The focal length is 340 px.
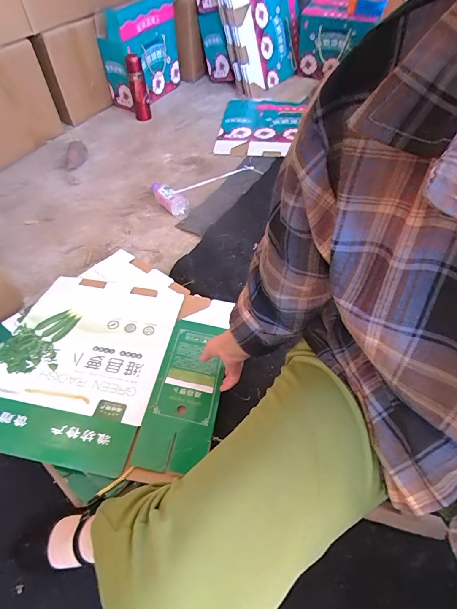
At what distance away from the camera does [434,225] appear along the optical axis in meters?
0.199

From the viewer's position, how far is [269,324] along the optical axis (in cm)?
43.9

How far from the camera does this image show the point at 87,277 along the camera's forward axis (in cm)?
89.2

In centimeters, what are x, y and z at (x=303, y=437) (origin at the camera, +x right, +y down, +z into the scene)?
(6.9, 12.4, 30.8)

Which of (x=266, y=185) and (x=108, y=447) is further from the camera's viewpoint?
(x=266, y=185)

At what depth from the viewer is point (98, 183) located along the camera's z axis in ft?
4.105

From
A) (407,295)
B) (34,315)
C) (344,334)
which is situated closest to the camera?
(407,295)

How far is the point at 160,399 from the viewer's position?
2.164ft

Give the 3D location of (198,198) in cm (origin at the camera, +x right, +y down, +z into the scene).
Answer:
(-10.2, -35.9, 115.4)

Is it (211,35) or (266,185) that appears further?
(211,35)

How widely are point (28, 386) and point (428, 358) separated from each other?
2.283 feet

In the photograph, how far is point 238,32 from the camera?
157.7cm

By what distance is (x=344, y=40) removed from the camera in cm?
165.5

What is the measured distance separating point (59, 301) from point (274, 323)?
61.7cm

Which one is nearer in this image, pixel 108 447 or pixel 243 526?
pixel 243 526

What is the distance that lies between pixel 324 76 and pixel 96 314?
1773mm

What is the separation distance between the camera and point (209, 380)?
709 millimetres

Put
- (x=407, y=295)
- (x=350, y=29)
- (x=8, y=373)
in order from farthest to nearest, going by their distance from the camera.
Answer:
(x=350, y=29) → (x=8, y=373) → (x=407, y=295)

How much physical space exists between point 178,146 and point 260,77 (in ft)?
2.279

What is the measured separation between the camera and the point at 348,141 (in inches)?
8.13

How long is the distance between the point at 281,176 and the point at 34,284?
837mm

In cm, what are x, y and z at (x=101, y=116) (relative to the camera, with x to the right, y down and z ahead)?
(-59.0, -87.3, 157.4)

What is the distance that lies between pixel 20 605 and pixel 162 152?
4.677ft
